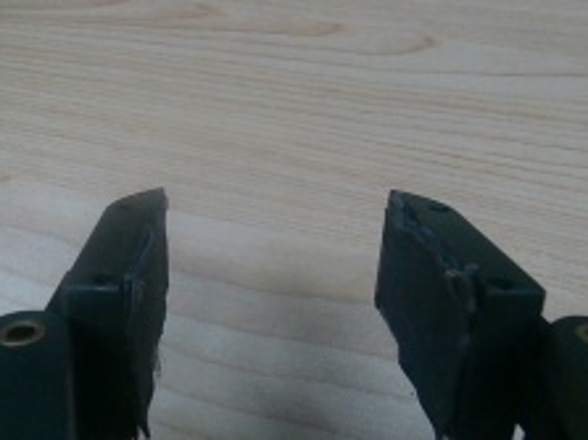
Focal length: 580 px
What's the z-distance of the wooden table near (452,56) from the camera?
Estimated at 208 millimetres.

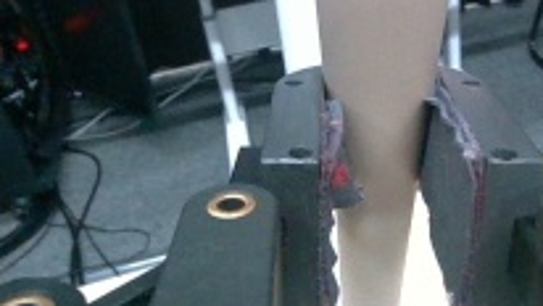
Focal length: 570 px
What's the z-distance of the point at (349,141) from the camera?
Estimated at 99 millimetres.

